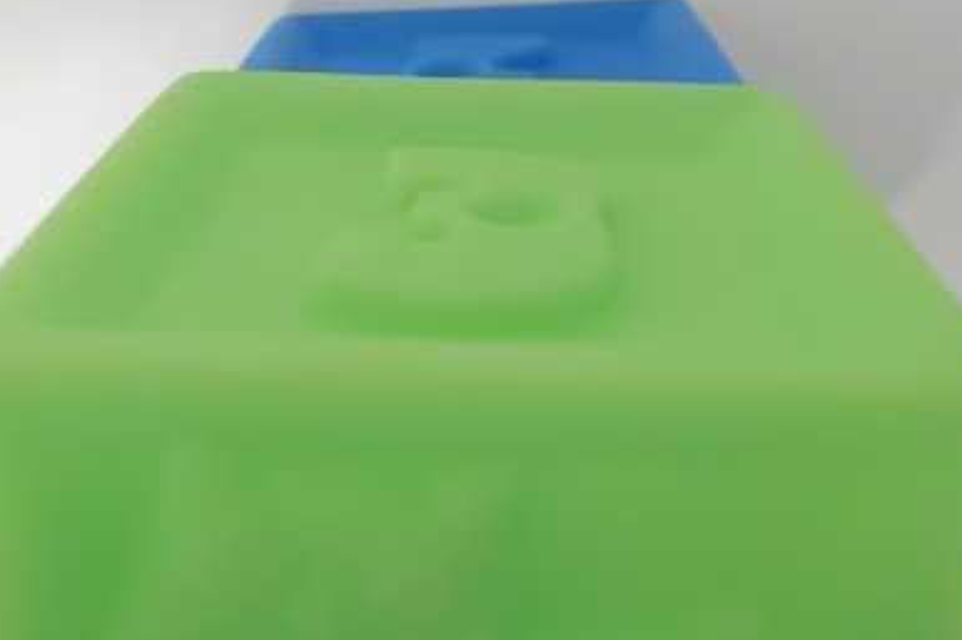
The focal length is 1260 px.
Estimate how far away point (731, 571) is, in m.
0.069
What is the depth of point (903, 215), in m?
0.171
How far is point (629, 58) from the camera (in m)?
0.141
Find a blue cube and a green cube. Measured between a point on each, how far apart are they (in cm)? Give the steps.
Blue cube: pixel (654, 38), depth ~ 14.8 cm
Green cube: pixel (392, 404), depth ~ 6.5 cm
Offset across the image ~ 3.5 cm
Depth offset = 14.8 - 6.5 = 8.3 cm
Total distance = sqrt(offset across the image**2 + depth offset**2) = sqrt(3.5**2 + 8.3**2) = 9.0 cm
